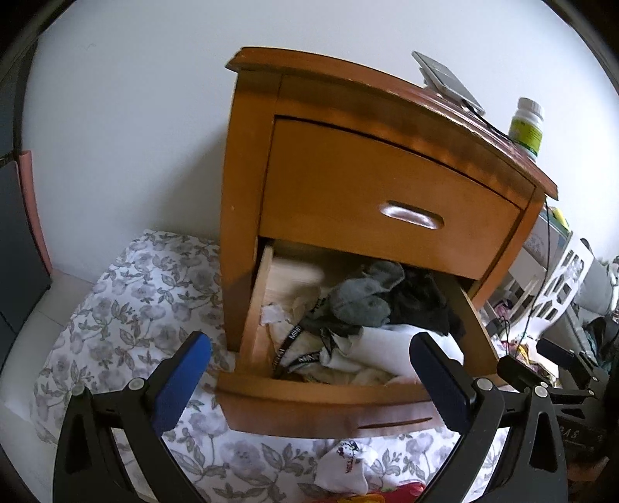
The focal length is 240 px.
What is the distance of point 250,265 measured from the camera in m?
0.314

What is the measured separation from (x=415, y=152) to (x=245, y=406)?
11.86 inches

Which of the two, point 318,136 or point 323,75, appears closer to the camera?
point 323,75

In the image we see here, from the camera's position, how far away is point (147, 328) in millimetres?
420

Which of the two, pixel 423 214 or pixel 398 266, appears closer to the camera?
pixel 423 214

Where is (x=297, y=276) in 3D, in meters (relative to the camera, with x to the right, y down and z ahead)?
(-0.019, 0.018, 0.403)

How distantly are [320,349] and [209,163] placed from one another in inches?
22.99

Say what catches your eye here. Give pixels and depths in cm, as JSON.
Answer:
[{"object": "black lettered waistband", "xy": [306, 358], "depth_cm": 24.8}, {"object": "flowered sheet", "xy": [128, 309], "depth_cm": 43.6}]

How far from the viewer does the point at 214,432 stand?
303 millimetres

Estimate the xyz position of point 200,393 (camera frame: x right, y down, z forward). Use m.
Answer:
(-0.196, 0.231, 0.353)

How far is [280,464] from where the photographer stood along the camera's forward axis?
0.937ft

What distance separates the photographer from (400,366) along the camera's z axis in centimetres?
21.6

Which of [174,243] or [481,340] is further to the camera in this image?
[174,243]

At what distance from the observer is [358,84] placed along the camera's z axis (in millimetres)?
167

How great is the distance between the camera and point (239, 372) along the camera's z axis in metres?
0.191

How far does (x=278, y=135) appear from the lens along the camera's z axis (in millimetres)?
219

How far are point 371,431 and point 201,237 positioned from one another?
0.722 m

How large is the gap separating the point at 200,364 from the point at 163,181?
0.723 metres
